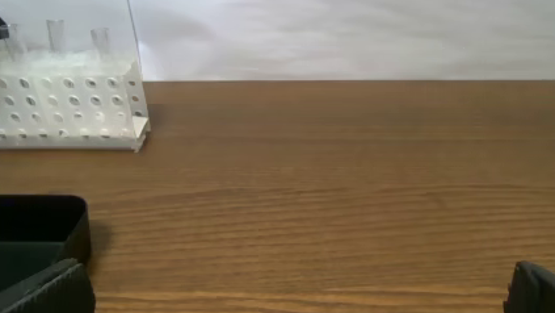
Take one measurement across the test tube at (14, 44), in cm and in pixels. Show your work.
Actual span ≈ 3.6 cm
Edges: (6, 25), (20, 59)
Apparent span = sqrt((20 - 6)^2 + (59 - 25)^2) = 37 px
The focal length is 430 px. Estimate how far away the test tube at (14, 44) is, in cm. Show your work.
Depth = focal length * actual span / apparent span = 430 * 3.6 / 37 = 41.8 cm
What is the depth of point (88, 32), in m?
0.583
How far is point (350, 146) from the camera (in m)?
0.478
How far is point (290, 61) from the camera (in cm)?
61.4
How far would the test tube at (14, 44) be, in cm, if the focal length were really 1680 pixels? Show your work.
Depth = focal length * actual span / apparent span = 1680 * 3.6 / 37 = 163.5 cm
